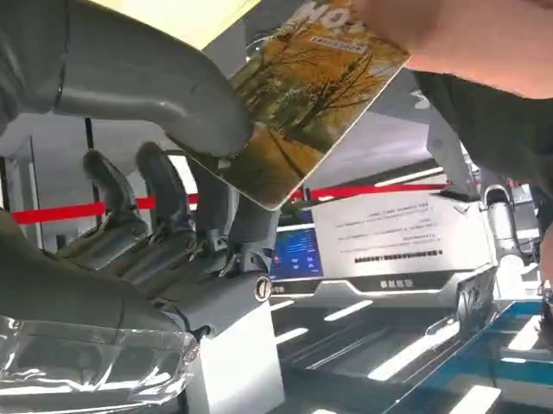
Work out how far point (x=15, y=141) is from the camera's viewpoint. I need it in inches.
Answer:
approximately 96.2 in
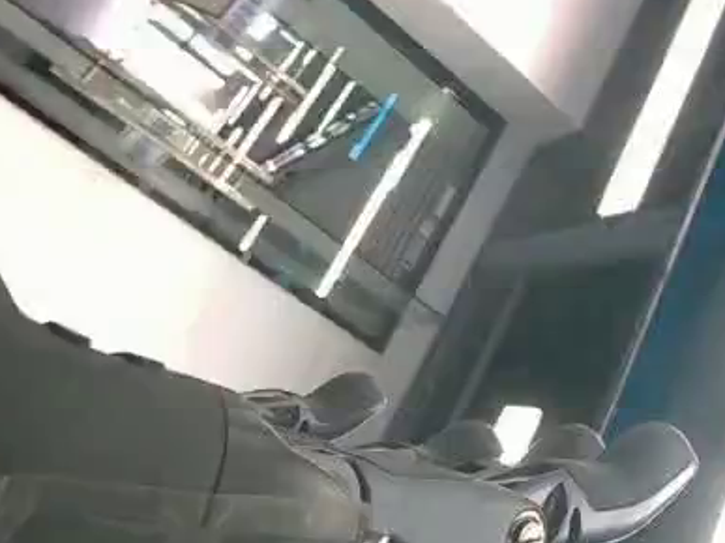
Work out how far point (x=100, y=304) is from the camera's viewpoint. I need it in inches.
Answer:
approximately 133.7 in
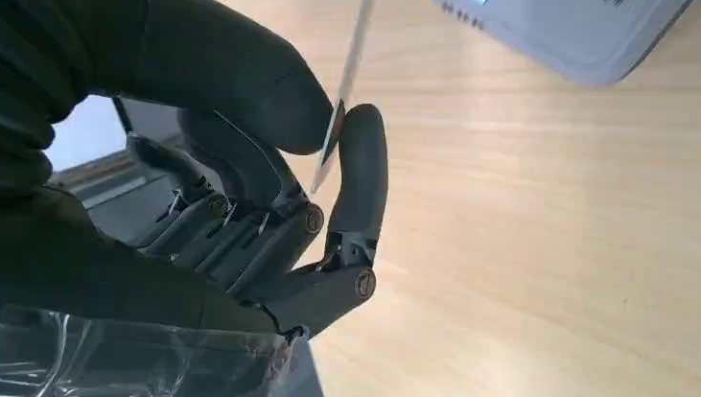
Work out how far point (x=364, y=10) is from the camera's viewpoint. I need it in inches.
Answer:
approximately 8.0 in
